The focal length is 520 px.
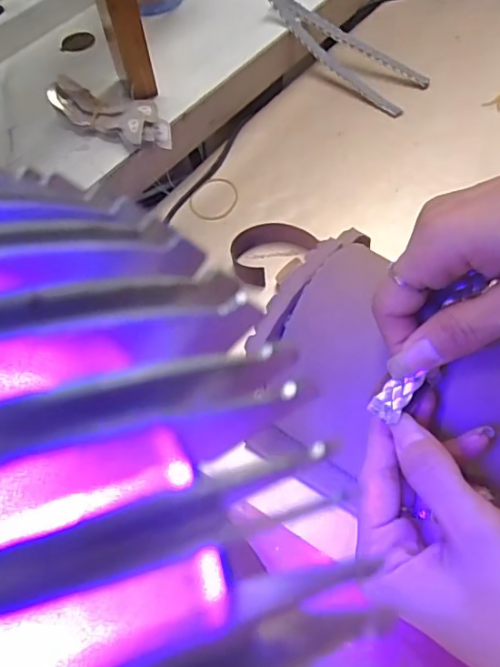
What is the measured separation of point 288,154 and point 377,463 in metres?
0.36

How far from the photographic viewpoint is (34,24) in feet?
1.80

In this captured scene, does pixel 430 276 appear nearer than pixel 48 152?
Yes

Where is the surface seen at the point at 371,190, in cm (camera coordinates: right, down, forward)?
(11.1, -12.6, 46.3)

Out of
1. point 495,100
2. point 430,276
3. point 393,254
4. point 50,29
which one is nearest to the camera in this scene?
point 430,276

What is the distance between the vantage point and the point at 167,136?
47.1 centimetres

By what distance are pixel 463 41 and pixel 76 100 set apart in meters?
0.40

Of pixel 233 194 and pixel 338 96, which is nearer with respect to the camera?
pixel 233 194

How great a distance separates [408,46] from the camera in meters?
0.54

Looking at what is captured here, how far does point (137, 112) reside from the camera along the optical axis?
45.6 centimetres

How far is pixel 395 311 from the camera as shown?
0.22m

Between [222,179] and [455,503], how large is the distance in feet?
1.22

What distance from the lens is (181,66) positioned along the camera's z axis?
1.725 feet

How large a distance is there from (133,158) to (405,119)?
0.851ft

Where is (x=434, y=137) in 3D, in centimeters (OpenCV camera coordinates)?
(17.5, -18.2, 48.2)

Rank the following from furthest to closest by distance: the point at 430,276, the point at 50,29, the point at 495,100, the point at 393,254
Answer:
the point at 50,29 > the point at 495,100 > the point at 393,254 > the point at 430,276

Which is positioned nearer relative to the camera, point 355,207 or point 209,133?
point 355,207

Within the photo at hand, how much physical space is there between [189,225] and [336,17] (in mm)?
356

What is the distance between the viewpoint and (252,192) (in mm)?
475

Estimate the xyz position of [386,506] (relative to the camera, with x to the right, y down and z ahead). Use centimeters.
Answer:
(5.9, 7.3, 21.2)

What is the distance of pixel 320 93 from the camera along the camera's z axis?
0.54 metres

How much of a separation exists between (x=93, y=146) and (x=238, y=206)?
5.47 inches

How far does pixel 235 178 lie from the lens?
48.1cm
